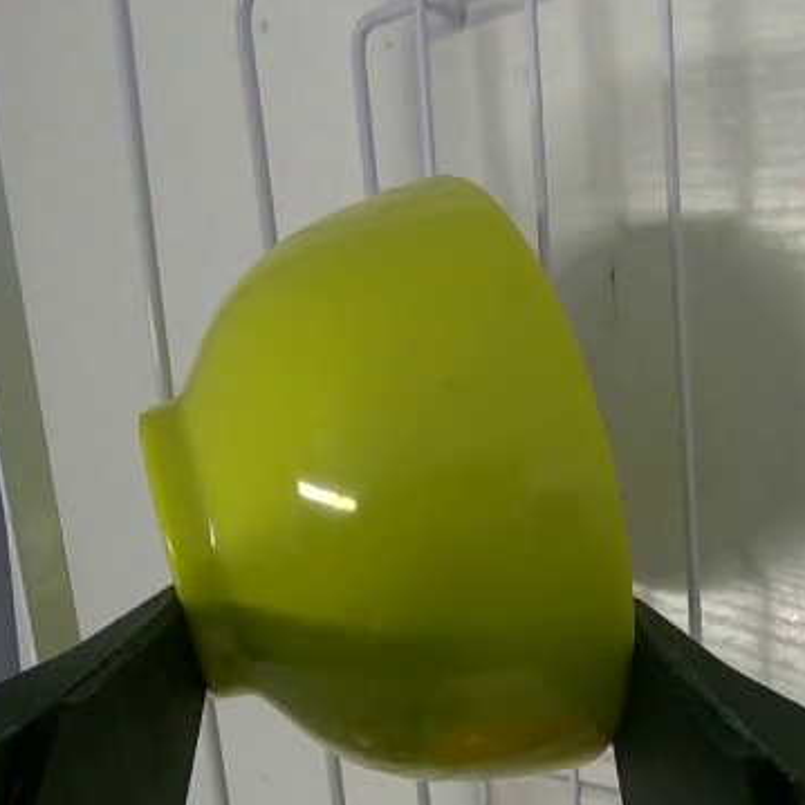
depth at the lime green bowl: 11.0 cm
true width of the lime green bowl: 6.2 cm
